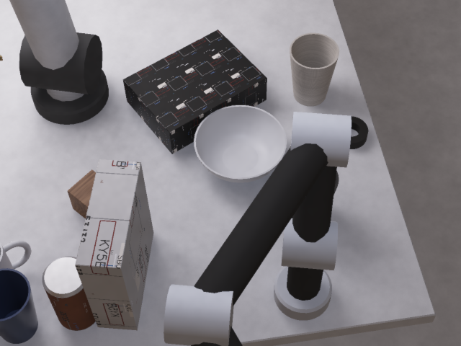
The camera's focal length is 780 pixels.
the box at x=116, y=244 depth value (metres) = 1.0
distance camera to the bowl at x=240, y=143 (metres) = 1.4
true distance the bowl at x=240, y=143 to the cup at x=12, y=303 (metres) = 0.5
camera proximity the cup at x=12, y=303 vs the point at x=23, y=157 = cup at x=12, y=303
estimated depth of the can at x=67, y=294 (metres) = 1.1
